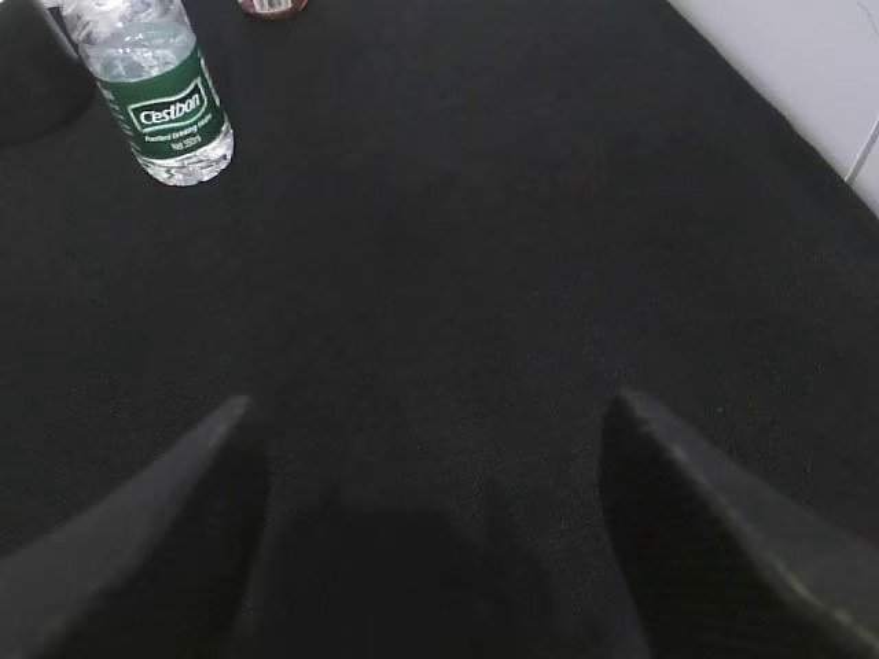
In the plane perpendicular to the gripper's axis, the tool must move to align with the bottle at pixel <139, 48> by 141mm left and 49mm up.
Ignoring sideways offset, the bottle at pixel <139, 48> is ahead of the fingertips along the gripper's axis by 263mm.
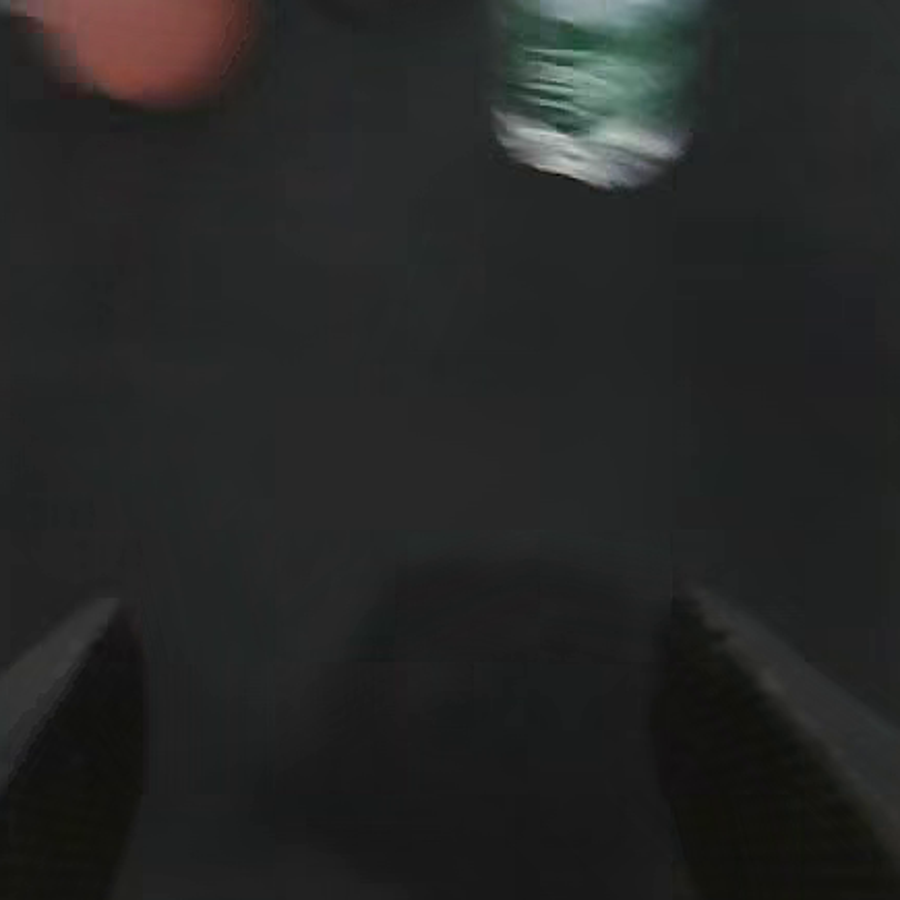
In the plane perpendicular to the gripper's axis, the tool must move to align with the bottle at pixel <594, 102> by 77mm right and 37mm up.
Ignoring sideways offset, the bottle at pixel <594, 102> is ahead of the fingertips along the gripper's axis by 294mm.
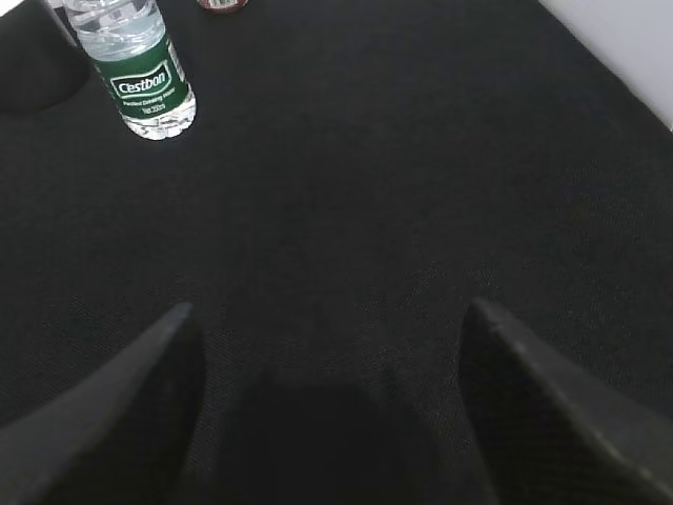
In the plane perpendicular to the gripper's axis, the tool must move to align with the bottle at pixel <122, 34> by 132mm left and 51mm up.
Ignoring sideways offset, the bottle at pixel <122, 34> is ahead of the fingertips along the gripper's axis by 266mm.
